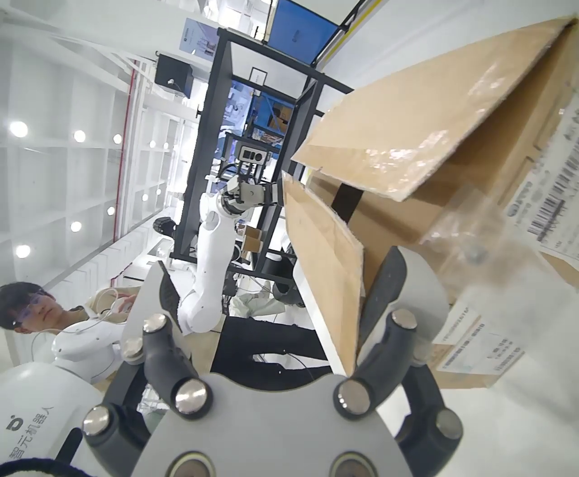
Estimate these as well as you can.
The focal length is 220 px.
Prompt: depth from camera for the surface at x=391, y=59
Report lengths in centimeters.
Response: 156.3cm.

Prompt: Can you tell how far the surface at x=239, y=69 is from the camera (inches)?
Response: 130.0in.

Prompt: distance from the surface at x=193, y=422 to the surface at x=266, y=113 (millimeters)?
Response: 3965mm.

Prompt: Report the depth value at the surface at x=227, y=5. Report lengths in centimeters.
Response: 355.3cm.

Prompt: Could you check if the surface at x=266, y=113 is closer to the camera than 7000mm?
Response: Yes.

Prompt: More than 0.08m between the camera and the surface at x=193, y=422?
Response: No.

